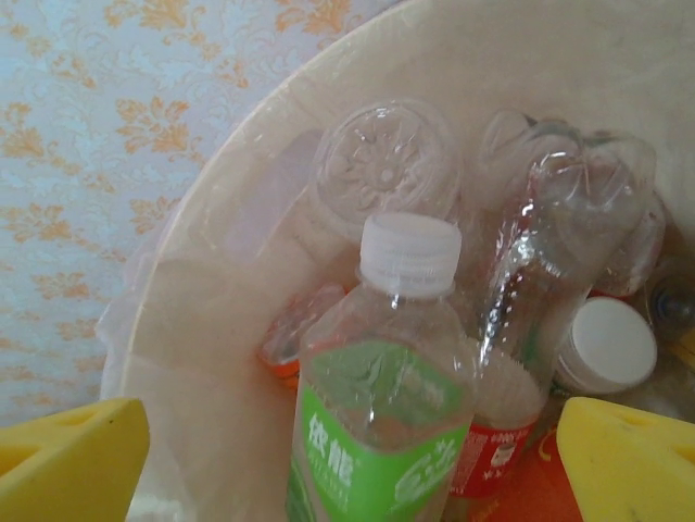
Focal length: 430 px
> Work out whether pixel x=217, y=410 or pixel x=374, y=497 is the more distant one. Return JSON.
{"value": "pixel x=217, y=410"}
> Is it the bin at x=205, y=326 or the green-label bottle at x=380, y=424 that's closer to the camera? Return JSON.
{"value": "green-label bottle"}
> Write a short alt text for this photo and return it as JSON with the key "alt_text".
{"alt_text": "Empty plastic bottles in a lined round bin, seen between two yellow gripper fingers"}
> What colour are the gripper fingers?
Yellow
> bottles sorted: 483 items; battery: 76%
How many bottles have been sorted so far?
483 items
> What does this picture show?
A view from above into a round, lined bin holding several clear plastic bottles, with yellow gripper fingers at the bottom corners and a floral-patterned surface outside the bin.
